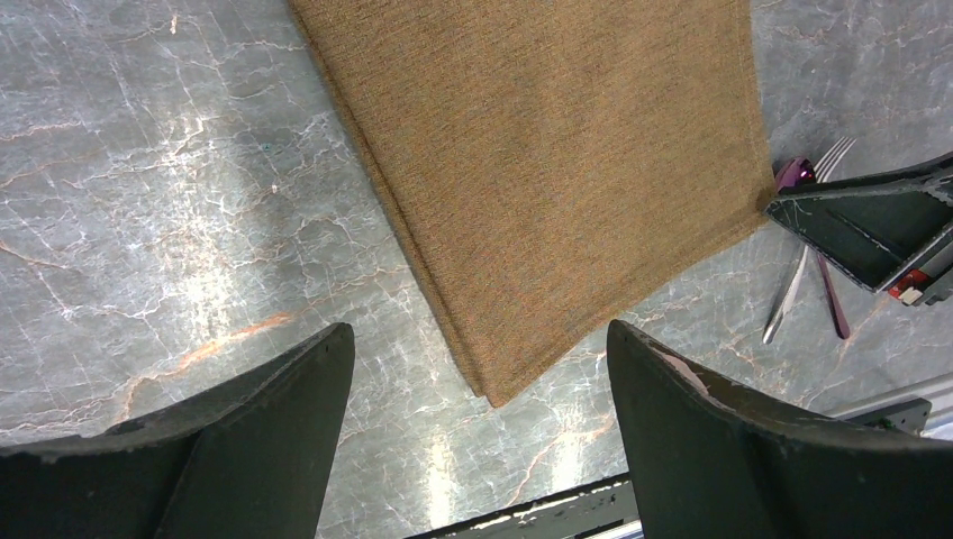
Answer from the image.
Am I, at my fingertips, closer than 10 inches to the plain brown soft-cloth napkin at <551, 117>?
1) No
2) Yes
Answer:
2) Yes
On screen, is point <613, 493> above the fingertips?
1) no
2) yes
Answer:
1) no
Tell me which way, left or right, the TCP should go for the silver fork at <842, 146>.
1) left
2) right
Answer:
2) right
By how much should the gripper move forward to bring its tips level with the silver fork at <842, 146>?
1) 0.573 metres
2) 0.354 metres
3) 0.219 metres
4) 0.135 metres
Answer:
3) 0.219 metres
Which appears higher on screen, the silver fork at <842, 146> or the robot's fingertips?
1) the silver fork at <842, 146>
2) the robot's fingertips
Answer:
1) the silver fork at <842, 146>
